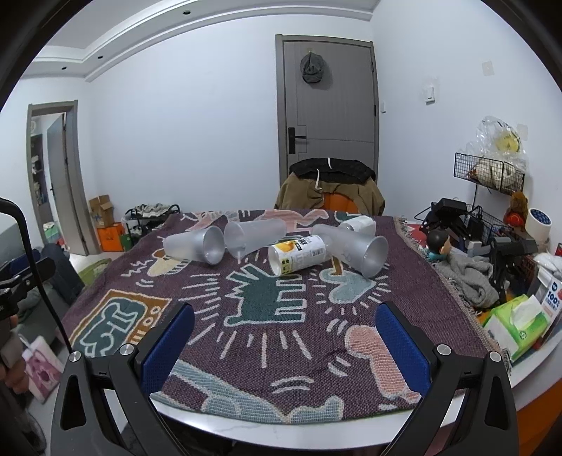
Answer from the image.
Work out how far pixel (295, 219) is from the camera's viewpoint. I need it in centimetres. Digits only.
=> 66.7
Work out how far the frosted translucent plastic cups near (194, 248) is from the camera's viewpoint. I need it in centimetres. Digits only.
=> 44.6
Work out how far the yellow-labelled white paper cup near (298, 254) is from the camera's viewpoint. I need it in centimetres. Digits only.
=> 41.2
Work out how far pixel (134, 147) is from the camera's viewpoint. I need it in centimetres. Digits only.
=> 172.0
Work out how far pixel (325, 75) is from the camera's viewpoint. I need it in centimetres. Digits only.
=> 142.9
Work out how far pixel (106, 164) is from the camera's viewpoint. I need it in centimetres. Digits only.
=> 178.5
